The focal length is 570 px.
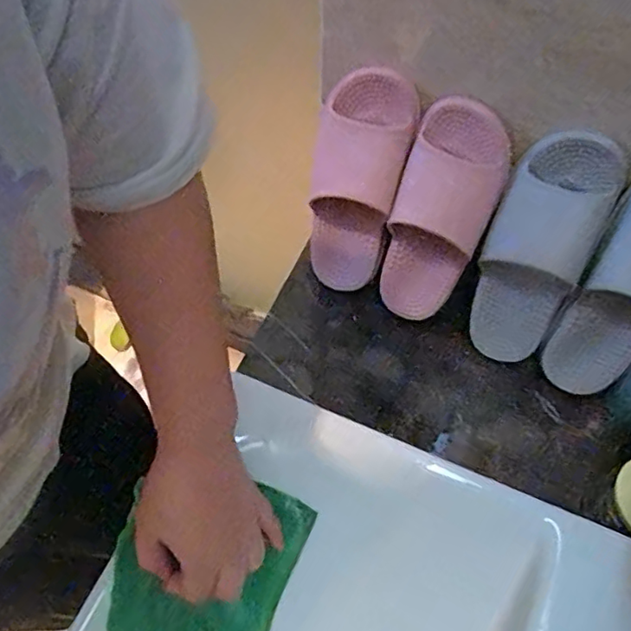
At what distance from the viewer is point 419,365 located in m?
0.687

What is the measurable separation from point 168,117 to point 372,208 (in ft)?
0.970

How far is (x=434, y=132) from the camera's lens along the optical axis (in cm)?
59.4

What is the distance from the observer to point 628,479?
1.780 ft

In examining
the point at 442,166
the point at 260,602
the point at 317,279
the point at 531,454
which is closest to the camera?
the point at 260,602

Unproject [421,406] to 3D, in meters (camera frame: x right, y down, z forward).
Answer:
(0.126, 0.107, 0.671)

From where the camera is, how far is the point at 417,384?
0.678 meters

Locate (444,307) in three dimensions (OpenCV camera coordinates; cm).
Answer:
(15.1, -0.9, 66.3)

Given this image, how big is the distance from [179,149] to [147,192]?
35 mm

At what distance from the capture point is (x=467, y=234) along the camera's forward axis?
569 mm

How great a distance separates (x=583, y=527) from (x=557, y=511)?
0.075ft

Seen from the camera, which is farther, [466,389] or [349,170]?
[466,389]

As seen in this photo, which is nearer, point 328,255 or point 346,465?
point 346,465

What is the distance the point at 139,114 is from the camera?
1.061 feet

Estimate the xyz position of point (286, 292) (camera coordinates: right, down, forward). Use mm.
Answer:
(-36, -29, 713)

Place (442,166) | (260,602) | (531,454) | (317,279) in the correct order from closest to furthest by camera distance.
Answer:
(260,602) → (442,166) → (531,454) → (317,279)

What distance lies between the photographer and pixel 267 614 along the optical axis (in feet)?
1.615

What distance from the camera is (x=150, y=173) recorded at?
364 millimetres

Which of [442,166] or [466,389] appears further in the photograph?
[466,389]

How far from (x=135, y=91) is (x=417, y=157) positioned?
330 millimetres

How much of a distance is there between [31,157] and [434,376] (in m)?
0.525

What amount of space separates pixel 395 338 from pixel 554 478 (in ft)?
0.773

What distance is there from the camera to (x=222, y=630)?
0.478 meters
